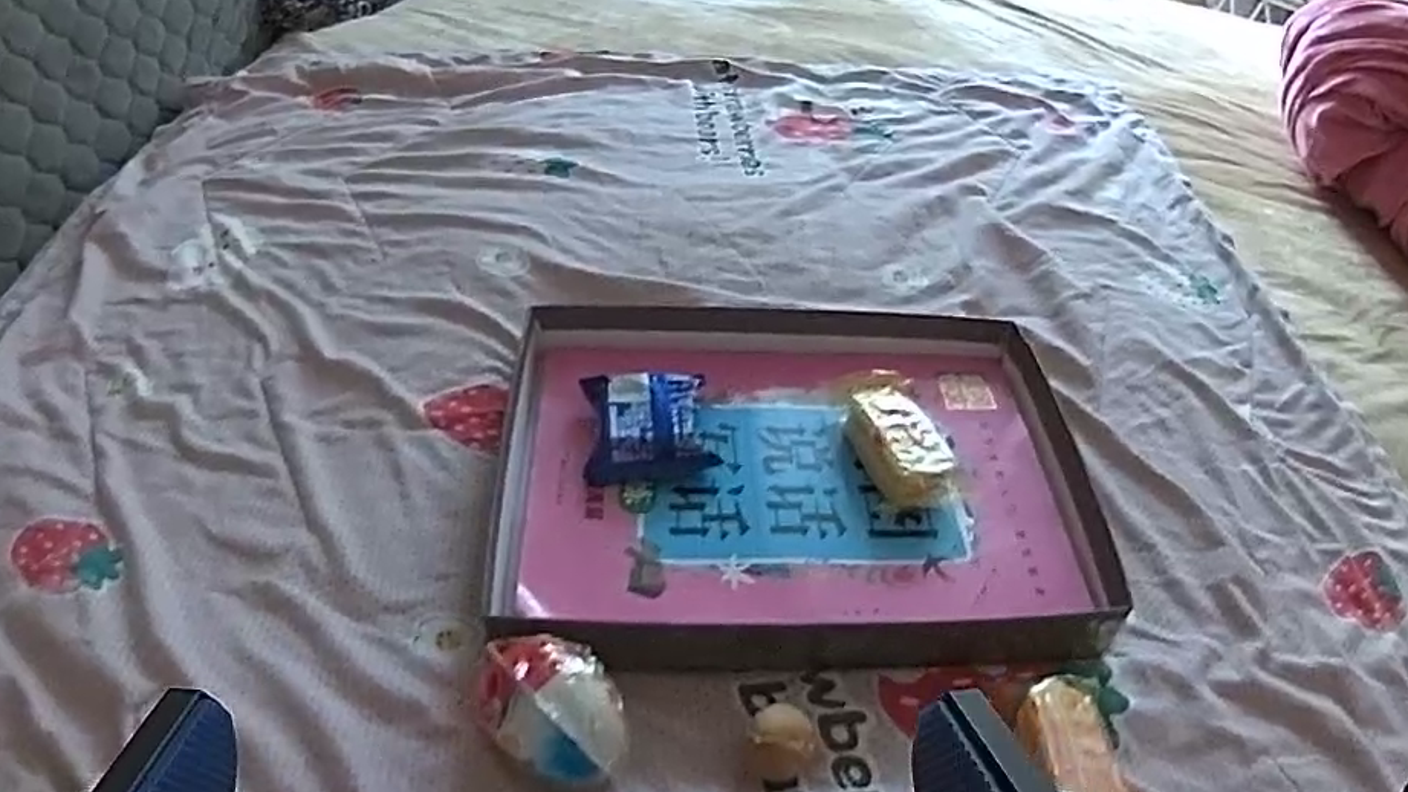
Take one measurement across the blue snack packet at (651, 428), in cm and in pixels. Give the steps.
True size ≈ 6.1 cm
Endpoints: (649, 373), (653, 482)
Size in pixels = sqrt((653 - 649)^2 + (482 - 373)^2) = 109 px
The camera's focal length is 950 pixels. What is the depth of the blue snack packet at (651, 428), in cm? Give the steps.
Distance from the camera = focal length * true size / size in pixels = 950 * 6.1 / 109 = 53.2 cm
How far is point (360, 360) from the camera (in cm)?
56.8
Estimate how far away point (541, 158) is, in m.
0.750
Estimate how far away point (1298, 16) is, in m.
0.785
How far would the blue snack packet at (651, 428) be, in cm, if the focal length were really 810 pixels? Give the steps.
Distance from the camera = focal length * true size / size in pixels = 810 * 6.1 / 109 = 45.3 cm
